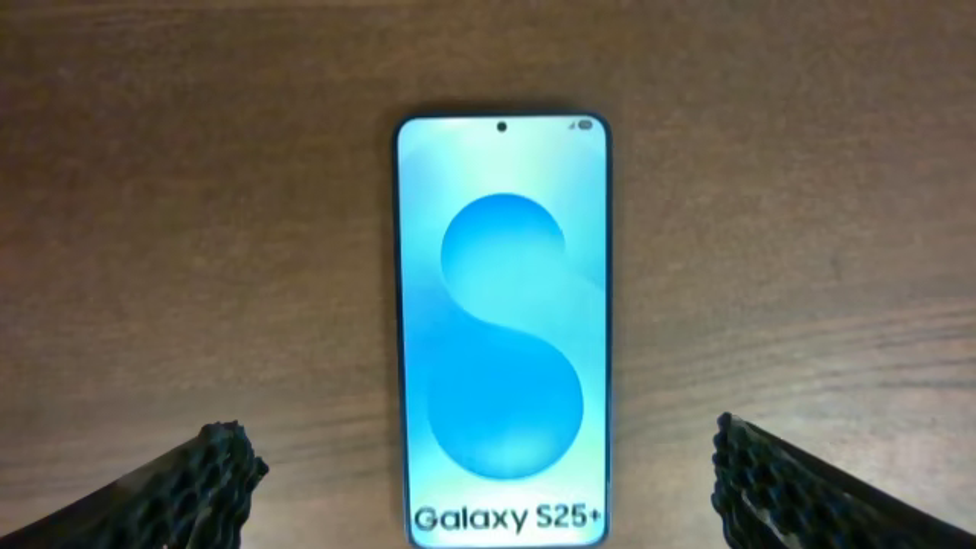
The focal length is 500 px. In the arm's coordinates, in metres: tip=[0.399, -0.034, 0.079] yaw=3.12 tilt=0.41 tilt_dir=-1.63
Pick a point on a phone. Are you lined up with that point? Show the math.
Phone: at (504, 176)
Spot straight below the gripper: (482, 359)
Offset right in the picture ≈ 0.007 m
Offset up in the picture ≈ 0.065 m
Picture right, in the arm's axes = (cos(yaw), sin(yaw)) = (cos(3.12), sin(3.12)) = (-1.000, 0.022)
Picture up, in the arm's axes = (-sin(yaw), cos(yaw)) = (-0.022, -1.000)
Move = offset right * picture right + offset up * picture up = 0.007 * (-1.000, 0.022) + 0.065 * (-0.022, -1.000) = (-0.008, -0.065) m
Target = tip + move = (0.399, -0.034) + (-0.008, -0.065) = (0.391, -0.099) m
Length of the move = sqrt((-0.008)^2 + (-0.065)^2) = 0.065 m
Lined up (within 0.02 m)? 0.065 >= 0.02, so no
